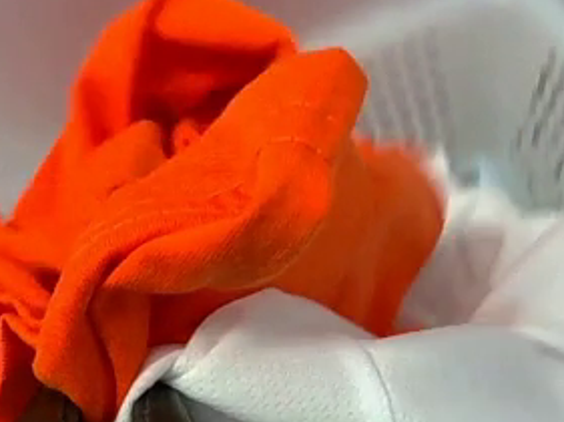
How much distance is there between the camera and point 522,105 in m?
0.42

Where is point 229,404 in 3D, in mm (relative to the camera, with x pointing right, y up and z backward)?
(-8, -31, -123)

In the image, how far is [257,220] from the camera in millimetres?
117

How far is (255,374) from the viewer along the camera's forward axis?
0.415ft

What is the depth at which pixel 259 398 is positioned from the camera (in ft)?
0.41

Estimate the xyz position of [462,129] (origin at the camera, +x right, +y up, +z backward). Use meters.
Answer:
(0.094, 0.042, -0.446)

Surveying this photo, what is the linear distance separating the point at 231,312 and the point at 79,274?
34mm

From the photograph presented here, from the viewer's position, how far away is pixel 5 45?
33.0cm

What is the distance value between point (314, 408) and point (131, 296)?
0.04 metres

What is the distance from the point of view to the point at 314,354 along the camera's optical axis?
13.8cm

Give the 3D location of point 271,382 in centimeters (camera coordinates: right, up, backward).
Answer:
(-0.2, -2.8, -12.8)

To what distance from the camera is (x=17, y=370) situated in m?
0.13

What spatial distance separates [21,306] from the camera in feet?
0.42

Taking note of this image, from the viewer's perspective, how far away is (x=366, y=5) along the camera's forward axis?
39.5 cm
